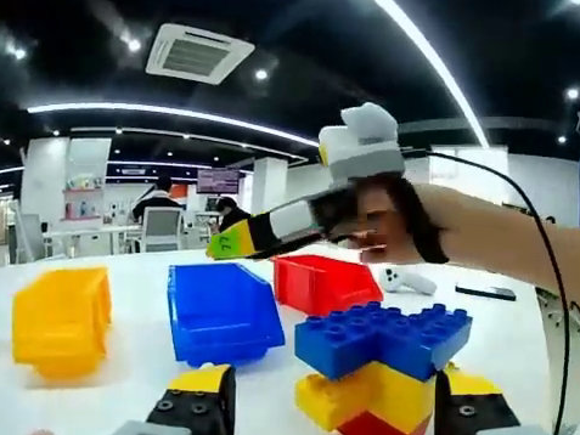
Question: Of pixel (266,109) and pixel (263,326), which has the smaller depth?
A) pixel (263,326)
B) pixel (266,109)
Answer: A) pixel (263,326)

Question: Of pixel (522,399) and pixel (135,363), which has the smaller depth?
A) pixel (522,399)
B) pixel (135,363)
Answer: A) pixel (522,399)

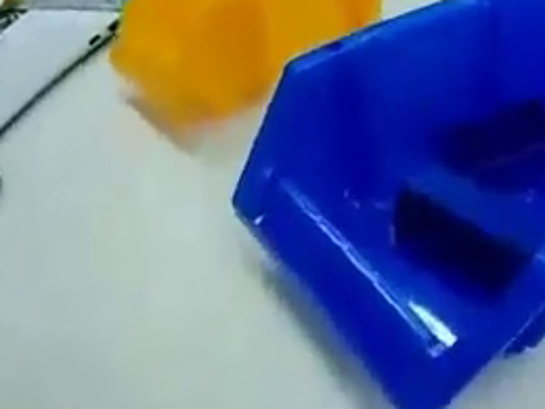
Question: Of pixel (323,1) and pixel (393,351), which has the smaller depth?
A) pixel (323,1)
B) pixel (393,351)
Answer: B) pixel (393,351)

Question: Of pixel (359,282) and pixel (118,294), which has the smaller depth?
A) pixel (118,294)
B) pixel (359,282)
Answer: B) pixel (359,282)

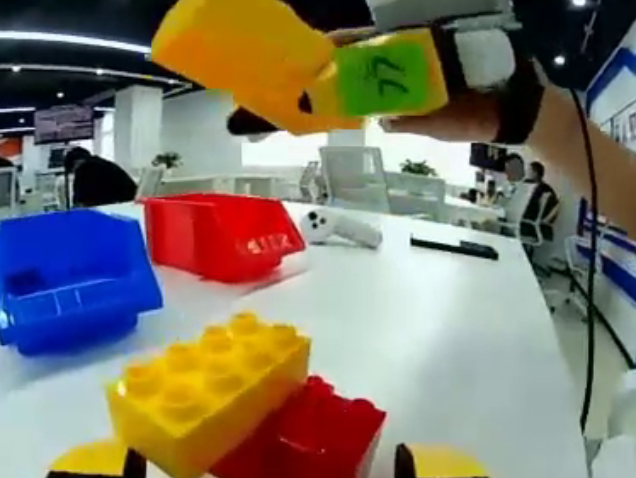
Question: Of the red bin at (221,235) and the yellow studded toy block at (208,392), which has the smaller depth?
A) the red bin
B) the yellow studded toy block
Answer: B) the yellow studded toy block

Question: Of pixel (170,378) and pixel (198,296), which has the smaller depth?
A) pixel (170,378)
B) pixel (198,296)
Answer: A) pixel (170,378)

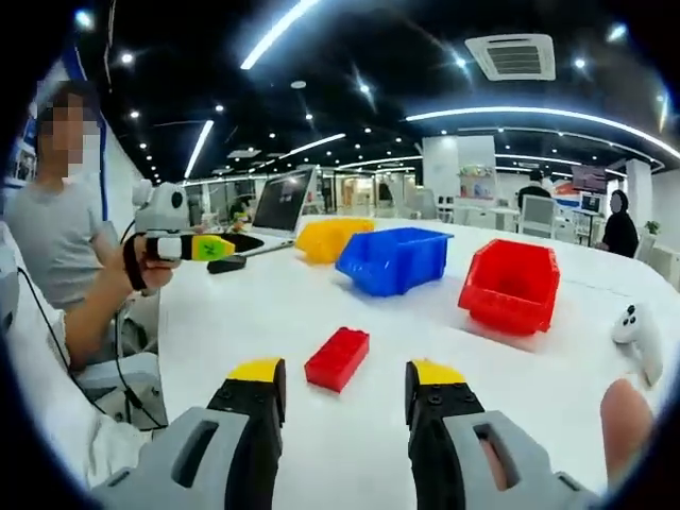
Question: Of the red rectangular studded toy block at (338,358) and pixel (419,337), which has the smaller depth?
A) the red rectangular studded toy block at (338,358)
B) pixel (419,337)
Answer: A) the red rectangular studded toy block at (338,358)

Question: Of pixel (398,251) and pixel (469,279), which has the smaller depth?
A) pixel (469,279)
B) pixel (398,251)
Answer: A) pixel (469,279)

